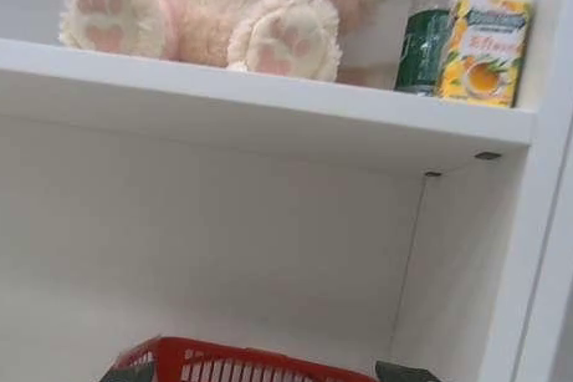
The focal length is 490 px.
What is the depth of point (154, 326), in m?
0.549
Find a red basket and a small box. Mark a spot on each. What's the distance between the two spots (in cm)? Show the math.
Red basket: at (236, 380), depth: about 53.2 cm
Small box: at (490, 13), depth: about 29.0 cm
Offset across the image: about 32.1 cm
Depth offset = 53.2 - 29.0 = 24.2 cm
Straight-line distance = sqrt(offset across the image^2 + depth offset^2) = sqrt(32.1^2 + 24.2^2) = 40.2 cm
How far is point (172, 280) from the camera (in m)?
0.542
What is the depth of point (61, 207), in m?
0.549
